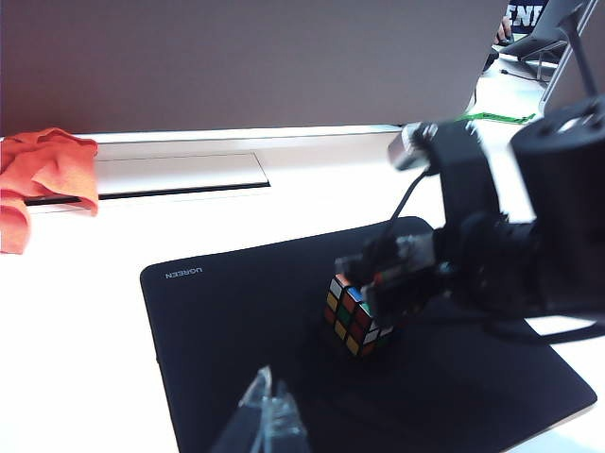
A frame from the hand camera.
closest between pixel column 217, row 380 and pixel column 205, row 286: Pixel column 217, row 380.
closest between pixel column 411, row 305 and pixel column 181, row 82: Pixel column 411, row 305.
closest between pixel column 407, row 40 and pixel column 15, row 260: Pixel column 15, row 260.
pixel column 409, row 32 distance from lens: 66 cm.
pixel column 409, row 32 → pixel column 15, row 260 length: 60 cm.
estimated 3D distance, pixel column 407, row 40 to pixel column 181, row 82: 35 cm.
